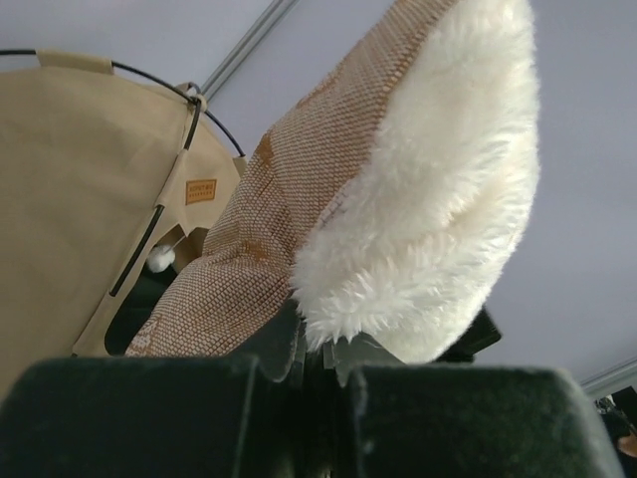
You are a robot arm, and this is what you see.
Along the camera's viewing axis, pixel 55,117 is 43cm out.
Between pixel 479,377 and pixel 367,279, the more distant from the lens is pixel 367,279.
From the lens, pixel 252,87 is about 93cm away.
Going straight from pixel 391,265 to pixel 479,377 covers 7cm.
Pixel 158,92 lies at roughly 47cm from the camera.
